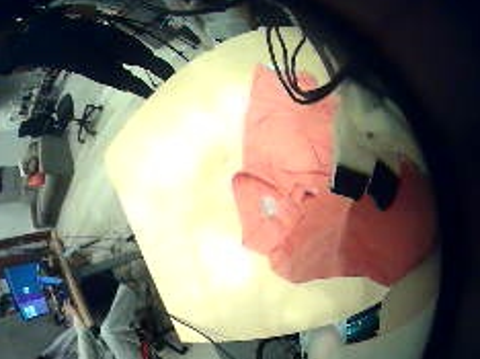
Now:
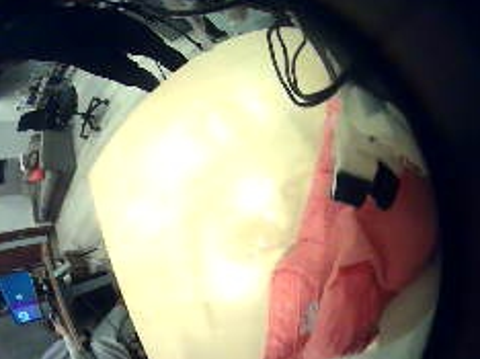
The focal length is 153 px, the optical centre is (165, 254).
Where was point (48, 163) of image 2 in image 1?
[47, 167]
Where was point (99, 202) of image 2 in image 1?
[116, 170]
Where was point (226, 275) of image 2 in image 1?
[205, 185]
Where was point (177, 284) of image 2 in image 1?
[177, 203]
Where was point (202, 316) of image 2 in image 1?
[195, 220]
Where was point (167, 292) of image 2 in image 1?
[170, 213]
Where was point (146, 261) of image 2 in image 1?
[155, 197]
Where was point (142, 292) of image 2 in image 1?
[152, 222]
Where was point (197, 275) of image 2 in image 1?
[189, 192]
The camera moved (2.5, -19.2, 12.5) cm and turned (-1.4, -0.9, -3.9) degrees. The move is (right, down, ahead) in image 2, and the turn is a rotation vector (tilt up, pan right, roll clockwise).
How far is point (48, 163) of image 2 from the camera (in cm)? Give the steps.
Same point in image 1: (47, 167)
Lens distortion: too large to triangulate
Depth ≈ 179.7 cm
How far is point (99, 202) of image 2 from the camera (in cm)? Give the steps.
Same point in image 1: (116, 170)
Lens distortion: too large to triangulate
Depth ≈ 38.1 cm
